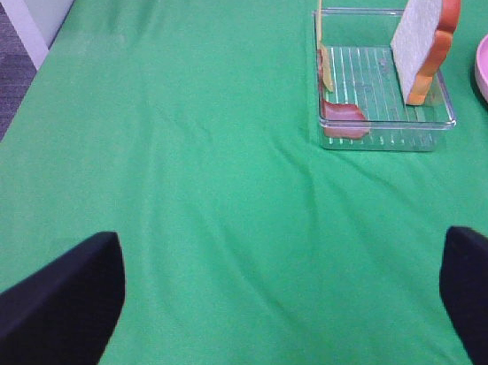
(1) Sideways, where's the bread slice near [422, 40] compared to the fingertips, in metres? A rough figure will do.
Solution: Right 0.15 m
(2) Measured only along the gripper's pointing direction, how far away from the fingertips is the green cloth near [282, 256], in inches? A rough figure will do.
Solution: Around 9 in
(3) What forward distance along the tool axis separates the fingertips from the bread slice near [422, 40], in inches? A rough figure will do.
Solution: Around 15 in
